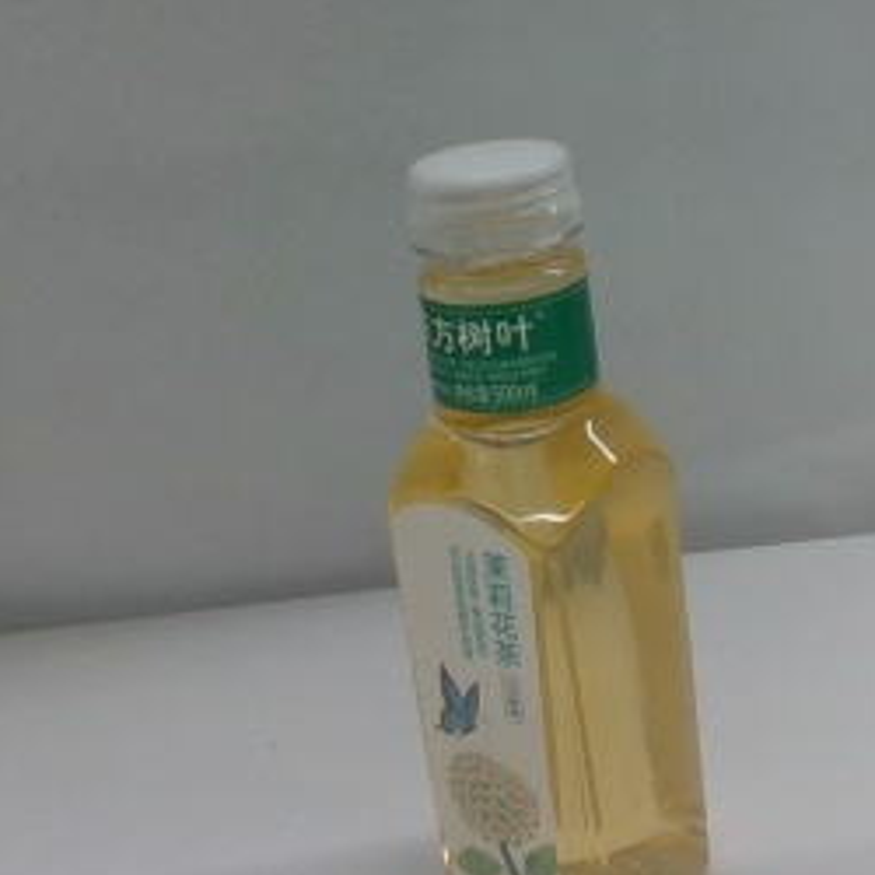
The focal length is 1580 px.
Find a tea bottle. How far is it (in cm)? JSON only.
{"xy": [530, 645], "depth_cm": 36.0}
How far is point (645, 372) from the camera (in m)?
0.604
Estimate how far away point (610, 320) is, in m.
0.597
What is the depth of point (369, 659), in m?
0.566
